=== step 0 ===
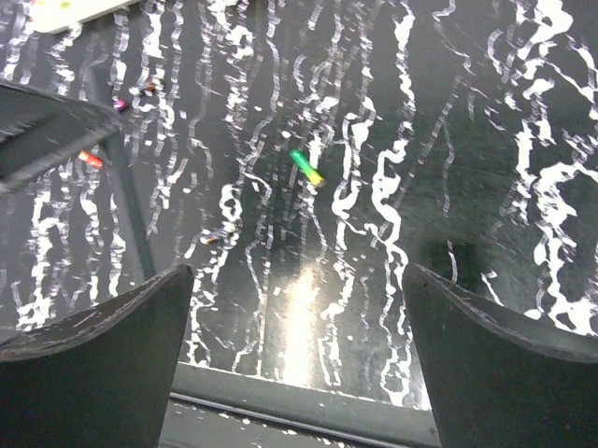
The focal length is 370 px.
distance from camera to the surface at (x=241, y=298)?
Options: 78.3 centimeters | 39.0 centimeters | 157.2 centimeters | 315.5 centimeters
39.0 centimeters
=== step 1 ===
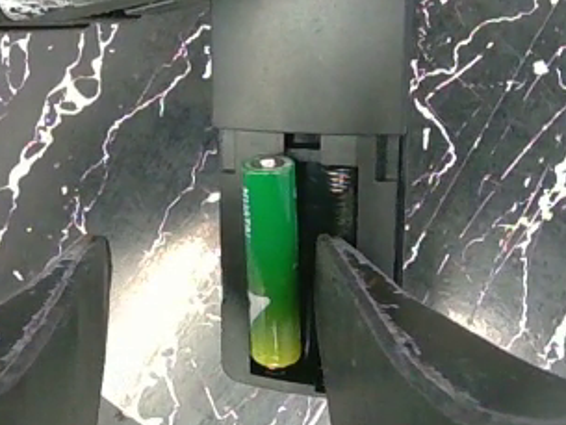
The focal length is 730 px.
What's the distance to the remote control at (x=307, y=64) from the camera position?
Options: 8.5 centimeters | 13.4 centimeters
13.4 centimeters
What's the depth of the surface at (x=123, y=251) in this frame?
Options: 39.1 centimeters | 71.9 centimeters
39.1 centimeters
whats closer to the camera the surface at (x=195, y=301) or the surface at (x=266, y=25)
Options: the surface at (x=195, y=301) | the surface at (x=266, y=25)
the surface at (x=266, y=25)
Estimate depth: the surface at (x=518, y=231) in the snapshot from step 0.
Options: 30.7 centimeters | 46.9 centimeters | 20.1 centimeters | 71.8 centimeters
30.7 centimeters
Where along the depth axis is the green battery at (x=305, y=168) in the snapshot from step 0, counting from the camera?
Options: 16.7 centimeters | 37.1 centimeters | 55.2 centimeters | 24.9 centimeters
37.1 centimeters
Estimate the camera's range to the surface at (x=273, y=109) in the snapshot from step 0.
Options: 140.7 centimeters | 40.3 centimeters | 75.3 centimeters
40.3 centimeters
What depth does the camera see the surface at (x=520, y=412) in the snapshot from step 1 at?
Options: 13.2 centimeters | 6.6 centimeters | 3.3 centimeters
6.6 centimeters
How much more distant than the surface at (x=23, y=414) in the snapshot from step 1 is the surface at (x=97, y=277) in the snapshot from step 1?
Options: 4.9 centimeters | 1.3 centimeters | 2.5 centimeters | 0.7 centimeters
4.9 centimeters
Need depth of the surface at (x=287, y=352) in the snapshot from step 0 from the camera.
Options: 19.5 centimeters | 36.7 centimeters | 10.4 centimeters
36.7 centimeters
